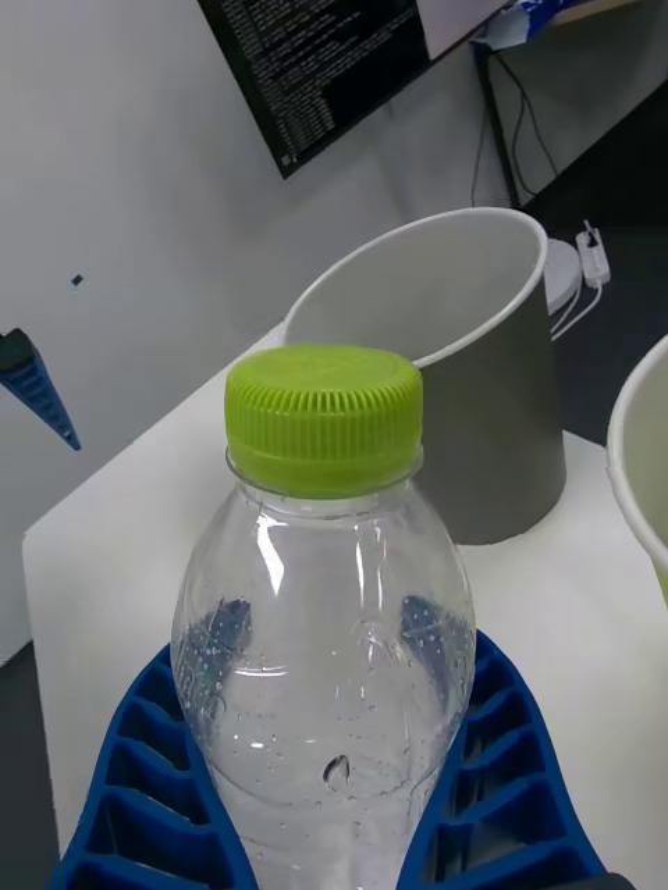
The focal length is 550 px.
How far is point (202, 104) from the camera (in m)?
1.538
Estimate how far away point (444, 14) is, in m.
1.474
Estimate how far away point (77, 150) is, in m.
1.426
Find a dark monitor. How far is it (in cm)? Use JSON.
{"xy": [336, 56], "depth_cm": 136.1}
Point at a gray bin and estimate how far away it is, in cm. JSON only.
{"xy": [487, 405], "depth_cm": 36.9}
